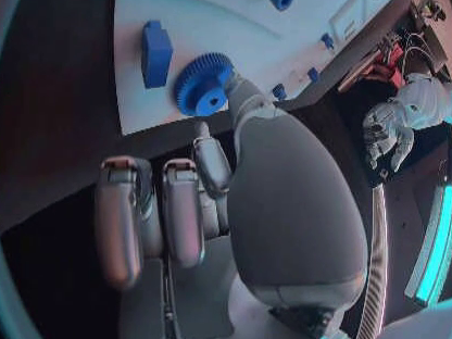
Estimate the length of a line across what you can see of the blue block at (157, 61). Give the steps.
True span ≈ 3.2 cm
Endpoints: (157, 21), (157, 87)
Apparent span = 87 - 21 = 66 px
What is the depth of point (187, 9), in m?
0.068
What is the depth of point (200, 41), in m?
0.094
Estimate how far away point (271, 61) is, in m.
0.169
